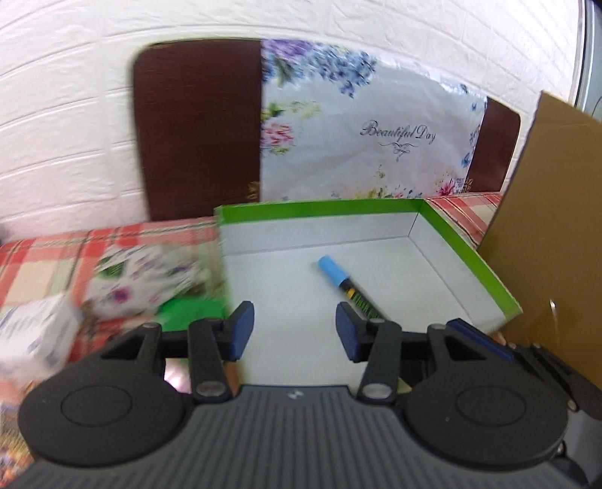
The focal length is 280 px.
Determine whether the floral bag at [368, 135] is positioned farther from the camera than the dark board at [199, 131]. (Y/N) Y
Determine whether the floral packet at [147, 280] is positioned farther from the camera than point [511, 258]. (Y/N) N
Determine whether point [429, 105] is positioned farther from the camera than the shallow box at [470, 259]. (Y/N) Y
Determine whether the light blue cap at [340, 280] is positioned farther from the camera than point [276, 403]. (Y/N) Y
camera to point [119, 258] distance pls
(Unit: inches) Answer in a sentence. Relative to the camera, point [119, 258] sits at a depth of 9.4 inches.
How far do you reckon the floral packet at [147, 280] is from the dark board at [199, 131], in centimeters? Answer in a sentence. As the crow flies, the floral packet at [147, 280] to the dark board at [199, 131] is 19.8 centimeters.
